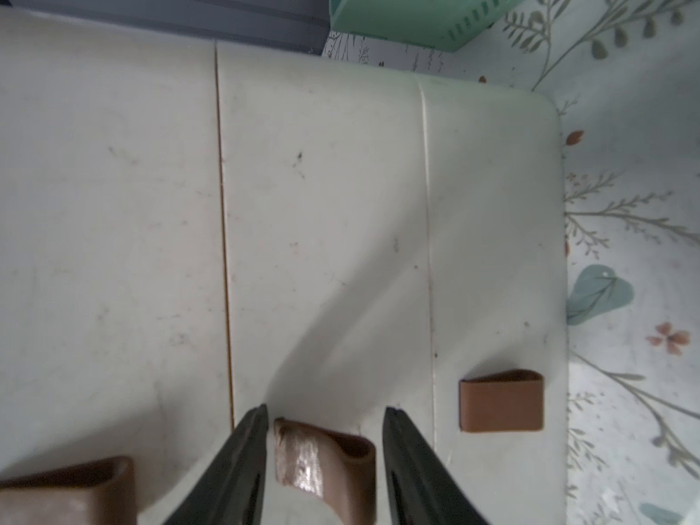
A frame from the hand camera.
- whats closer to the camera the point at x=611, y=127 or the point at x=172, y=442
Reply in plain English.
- Going with the point at x=172, y=442.
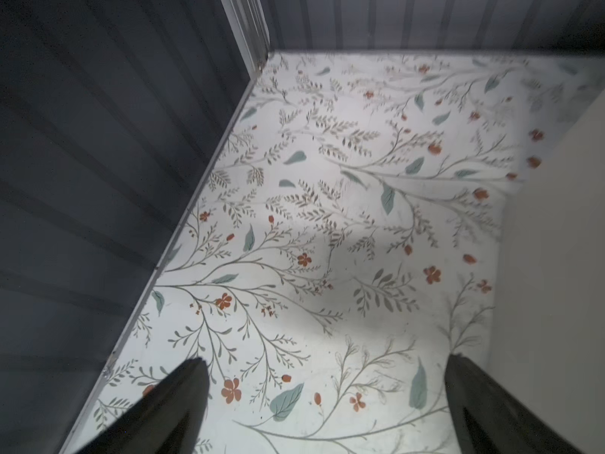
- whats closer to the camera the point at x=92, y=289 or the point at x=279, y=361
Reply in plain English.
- Going with the point at x=279, y=361.
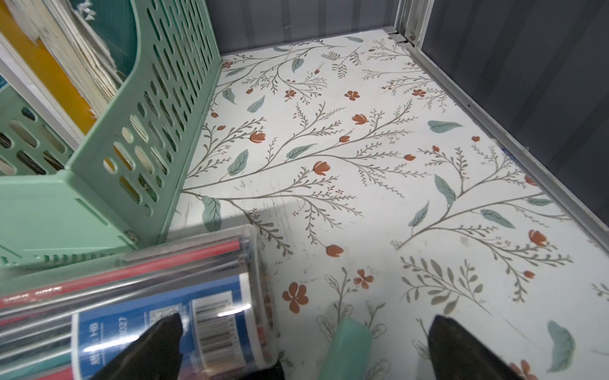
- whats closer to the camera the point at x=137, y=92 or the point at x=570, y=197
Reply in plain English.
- Going with the point at x=137, y=92.
